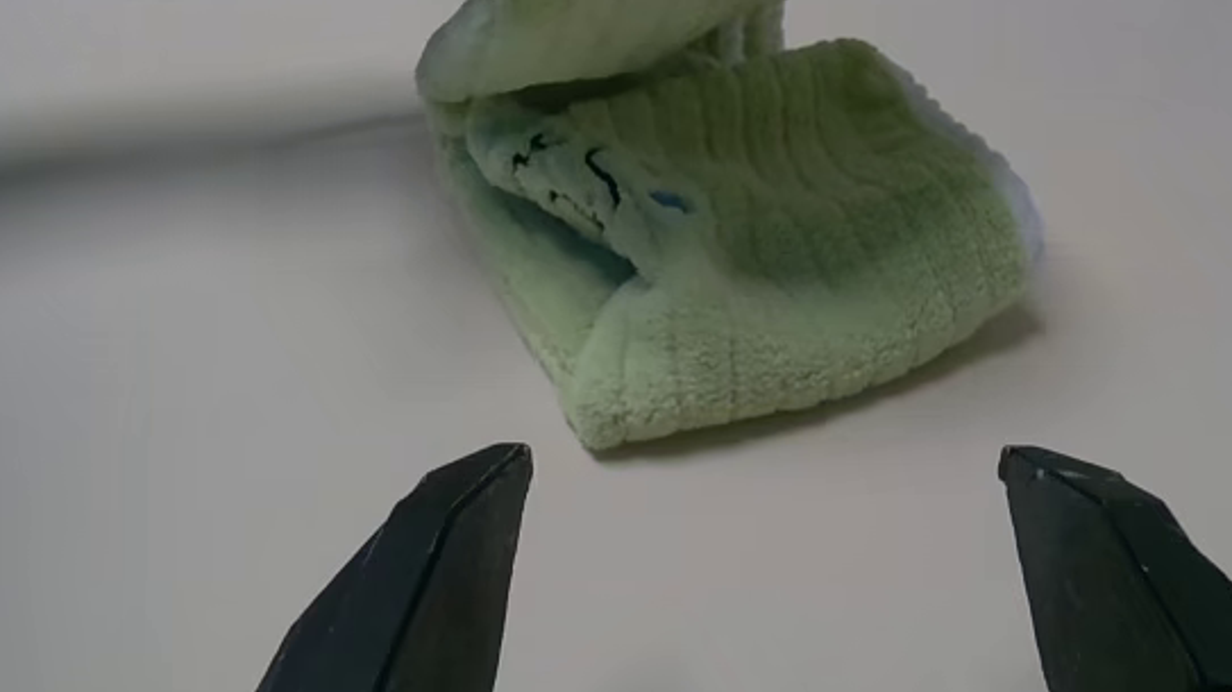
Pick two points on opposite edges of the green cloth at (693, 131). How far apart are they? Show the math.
Actual span: about 14.4 cm
Edges: (449, 171), (924, 95)
Apparent span = sqrt((924 - 449)^2 + (171 - 95)^2) = 481 px
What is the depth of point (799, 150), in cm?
25.4
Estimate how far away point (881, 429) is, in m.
0.222
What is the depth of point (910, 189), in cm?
24.1
